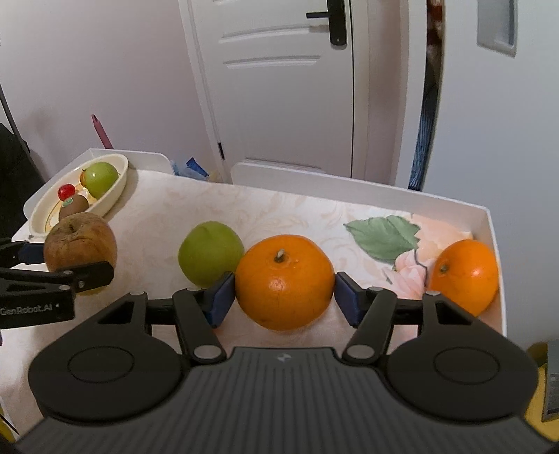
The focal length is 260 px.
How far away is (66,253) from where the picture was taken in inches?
5.54

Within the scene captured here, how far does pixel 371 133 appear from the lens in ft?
3.43

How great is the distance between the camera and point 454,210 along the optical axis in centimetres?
20.0

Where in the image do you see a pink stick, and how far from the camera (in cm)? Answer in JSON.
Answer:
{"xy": [101, 131], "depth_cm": 52.9}

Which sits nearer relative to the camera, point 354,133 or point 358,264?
point 358,264

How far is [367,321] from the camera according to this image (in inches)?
2.84

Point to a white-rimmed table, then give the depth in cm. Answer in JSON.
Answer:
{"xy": [365, 186], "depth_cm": 23.0}

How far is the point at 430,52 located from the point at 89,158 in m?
0.59

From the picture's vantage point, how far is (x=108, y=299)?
7.86 inches

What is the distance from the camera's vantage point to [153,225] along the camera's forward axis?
0.893ft

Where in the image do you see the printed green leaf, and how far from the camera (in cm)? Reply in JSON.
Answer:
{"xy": [384, 236], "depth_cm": 22.1}

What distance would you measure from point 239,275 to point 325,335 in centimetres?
8.2

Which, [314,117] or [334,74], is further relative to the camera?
[314,117]

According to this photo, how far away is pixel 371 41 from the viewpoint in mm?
774

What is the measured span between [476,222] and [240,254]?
21.2cm

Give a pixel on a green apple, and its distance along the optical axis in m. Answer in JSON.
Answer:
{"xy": [209, 252], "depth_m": 0.178}

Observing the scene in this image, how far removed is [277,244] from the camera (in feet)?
0.44

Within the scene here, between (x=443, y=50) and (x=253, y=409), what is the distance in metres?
0.28

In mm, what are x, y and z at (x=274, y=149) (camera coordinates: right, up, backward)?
(-44, 350, -1322)

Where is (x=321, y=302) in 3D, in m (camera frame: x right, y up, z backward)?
(0.019, -0.042, -0.123)

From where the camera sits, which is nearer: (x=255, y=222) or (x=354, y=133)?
(x=255, y=222)
